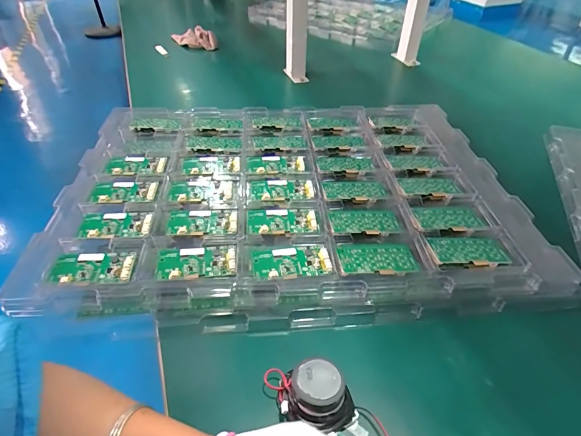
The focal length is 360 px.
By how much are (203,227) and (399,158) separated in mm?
351

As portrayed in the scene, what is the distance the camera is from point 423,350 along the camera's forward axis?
40.6 centimetres

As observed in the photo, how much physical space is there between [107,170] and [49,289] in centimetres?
23.0

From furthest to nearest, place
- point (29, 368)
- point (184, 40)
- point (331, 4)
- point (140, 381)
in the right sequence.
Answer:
point (331, 4) → point (184, 40) → point (140, 381) → point (29, 368)

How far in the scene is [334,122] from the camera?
70.1cm

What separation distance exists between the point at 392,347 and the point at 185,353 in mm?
231

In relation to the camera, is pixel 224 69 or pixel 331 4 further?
pixel 331 4

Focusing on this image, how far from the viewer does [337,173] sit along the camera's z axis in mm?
582

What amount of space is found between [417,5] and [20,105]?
2.407 m

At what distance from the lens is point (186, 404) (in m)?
0.383

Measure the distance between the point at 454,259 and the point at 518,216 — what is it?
0.490 feet

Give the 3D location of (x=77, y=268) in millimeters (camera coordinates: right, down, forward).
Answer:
(-255, 60, 422)

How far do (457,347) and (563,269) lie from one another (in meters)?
0.172

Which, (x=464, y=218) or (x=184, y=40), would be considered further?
(x=184, y=40)

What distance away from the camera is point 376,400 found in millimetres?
384

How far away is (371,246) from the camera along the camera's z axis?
1.542ft

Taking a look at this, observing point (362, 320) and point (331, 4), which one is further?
point (331, 4)

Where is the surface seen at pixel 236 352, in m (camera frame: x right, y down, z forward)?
(-0.061, 0.150, 0.400)

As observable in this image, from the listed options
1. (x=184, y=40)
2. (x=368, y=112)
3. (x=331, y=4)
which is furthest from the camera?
(x=331, y=4)

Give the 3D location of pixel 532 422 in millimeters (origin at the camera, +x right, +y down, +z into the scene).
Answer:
(236, 199, 359)

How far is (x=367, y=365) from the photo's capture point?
15.78 inches

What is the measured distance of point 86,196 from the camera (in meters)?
0.516

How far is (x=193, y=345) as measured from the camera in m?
0.397
